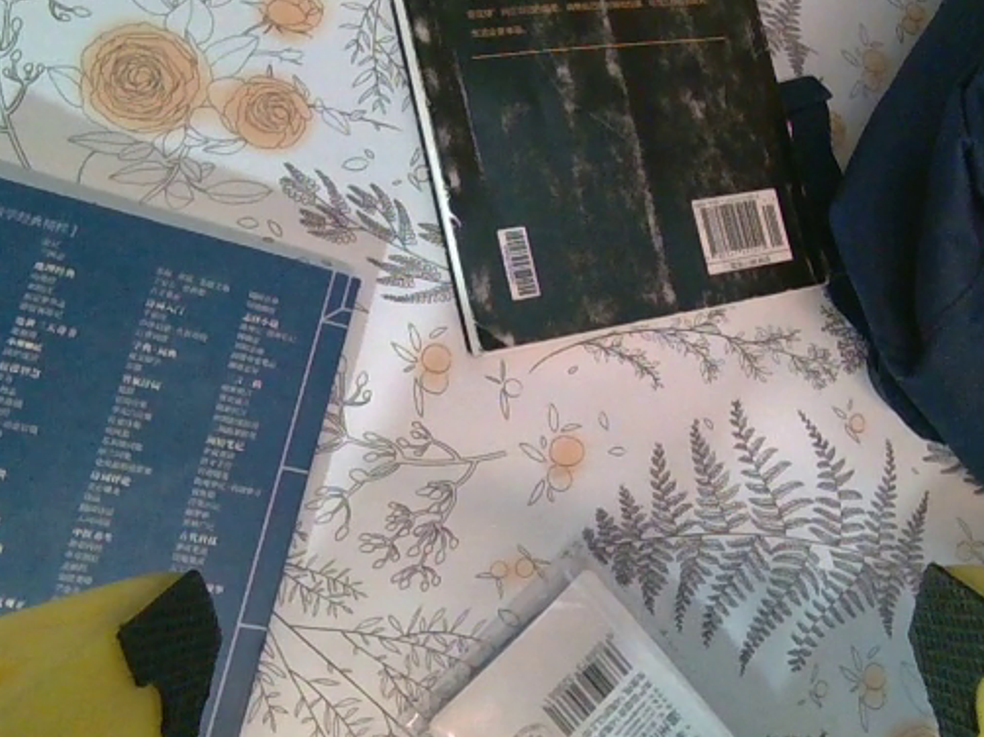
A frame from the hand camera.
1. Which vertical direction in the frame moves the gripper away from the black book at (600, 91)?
Down
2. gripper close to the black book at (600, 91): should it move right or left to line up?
Right
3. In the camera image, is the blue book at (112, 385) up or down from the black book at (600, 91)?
Down
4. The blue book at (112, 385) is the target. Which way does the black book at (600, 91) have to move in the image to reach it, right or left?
Left
